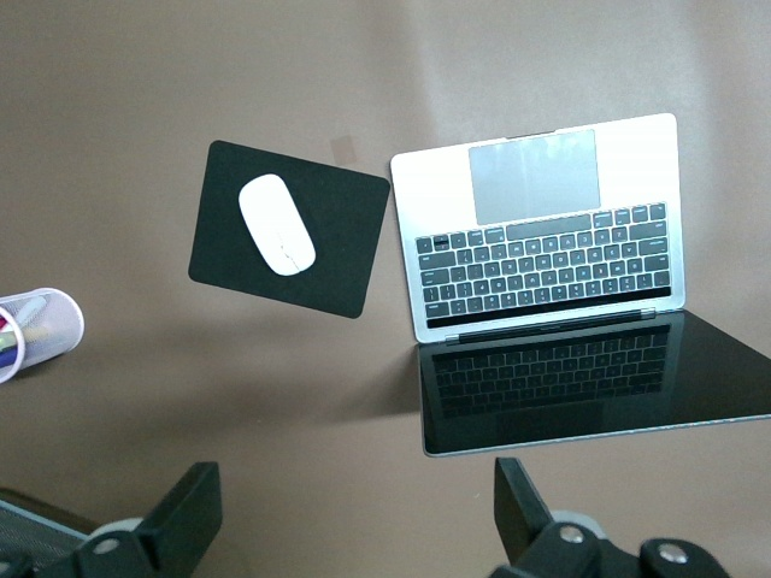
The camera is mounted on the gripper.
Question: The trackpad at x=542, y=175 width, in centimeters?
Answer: 8.1 cm

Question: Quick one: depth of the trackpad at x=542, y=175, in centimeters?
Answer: 49.8 cm

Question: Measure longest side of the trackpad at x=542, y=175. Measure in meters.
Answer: 0.132 m

